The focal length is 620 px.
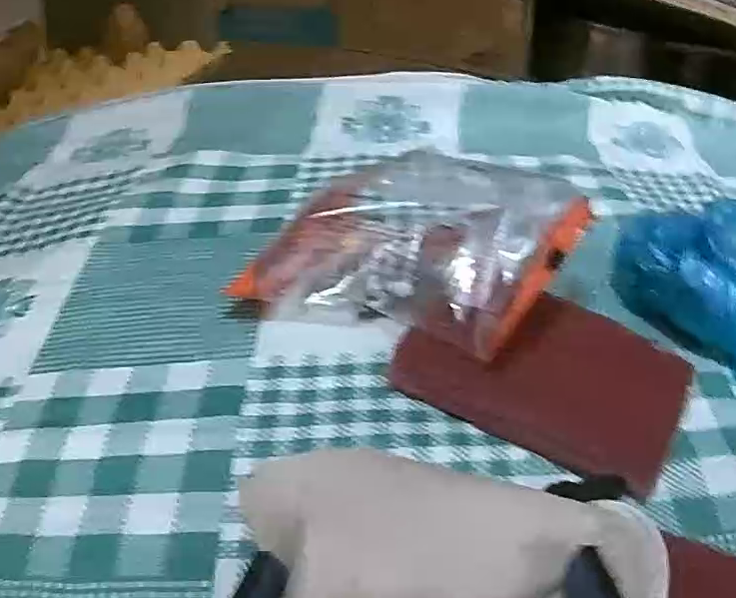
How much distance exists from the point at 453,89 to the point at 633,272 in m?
0.205

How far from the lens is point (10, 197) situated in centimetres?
29.0

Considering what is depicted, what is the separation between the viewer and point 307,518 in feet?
0.378

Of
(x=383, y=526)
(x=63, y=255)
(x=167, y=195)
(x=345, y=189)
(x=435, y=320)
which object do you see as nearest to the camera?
(x=383, y=526)

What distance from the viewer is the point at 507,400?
16.3cm

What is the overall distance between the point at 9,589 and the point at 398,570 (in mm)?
102

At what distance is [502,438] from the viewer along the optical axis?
16.4 centimetres

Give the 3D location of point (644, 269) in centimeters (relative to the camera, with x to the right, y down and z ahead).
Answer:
(9.4, -1.3, 19.8)

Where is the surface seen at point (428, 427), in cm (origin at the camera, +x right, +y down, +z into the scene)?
(1.7, 3.6, 16.8)

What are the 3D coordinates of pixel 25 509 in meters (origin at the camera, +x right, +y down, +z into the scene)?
(-0.096, 0.053, 0.143)

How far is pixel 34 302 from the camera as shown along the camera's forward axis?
21.7 centimetres

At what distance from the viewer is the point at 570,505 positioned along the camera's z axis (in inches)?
4.49

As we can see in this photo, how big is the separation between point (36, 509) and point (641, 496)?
165 millimetres

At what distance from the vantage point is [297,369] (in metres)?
0.187

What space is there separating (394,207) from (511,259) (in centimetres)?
4.3

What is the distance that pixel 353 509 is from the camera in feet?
0.380

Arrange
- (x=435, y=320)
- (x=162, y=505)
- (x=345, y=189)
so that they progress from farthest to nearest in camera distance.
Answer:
(x=345, y=189) > (x=435, y=320) > (x=162, y=505)

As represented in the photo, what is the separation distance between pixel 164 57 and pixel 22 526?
0.634 meters

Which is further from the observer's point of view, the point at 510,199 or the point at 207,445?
the point at 510,199

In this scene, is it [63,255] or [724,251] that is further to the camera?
[63,255]

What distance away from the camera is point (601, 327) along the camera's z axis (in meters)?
0.186

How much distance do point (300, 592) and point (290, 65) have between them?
68.9cm

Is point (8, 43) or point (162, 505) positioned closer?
point (162, 505)
